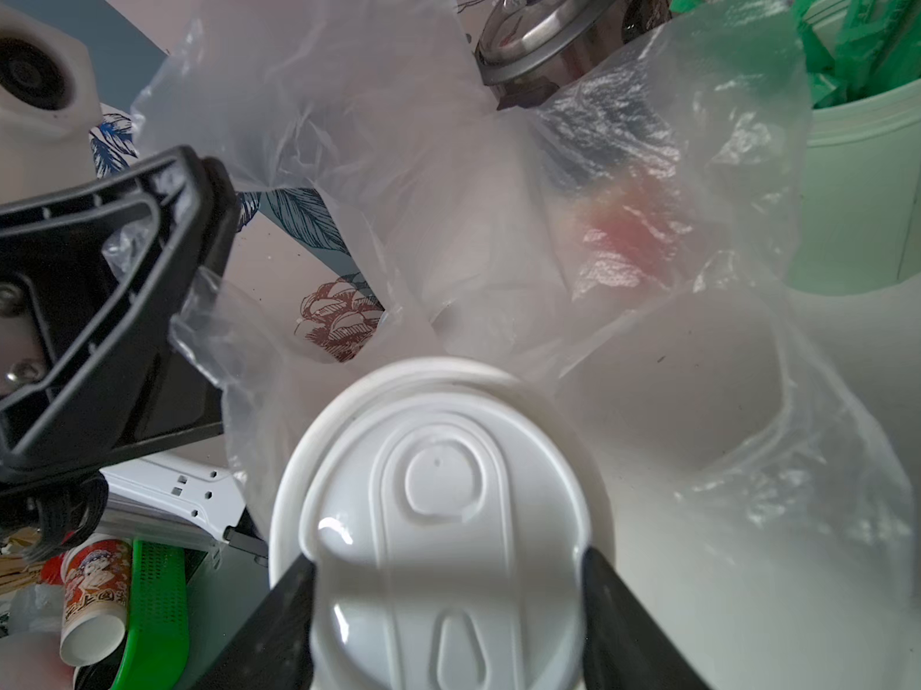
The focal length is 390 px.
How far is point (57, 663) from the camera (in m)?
0.549
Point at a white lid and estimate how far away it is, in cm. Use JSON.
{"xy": [446, 528], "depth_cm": 8.9}
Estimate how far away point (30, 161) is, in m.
0.133
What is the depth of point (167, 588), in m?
0.614
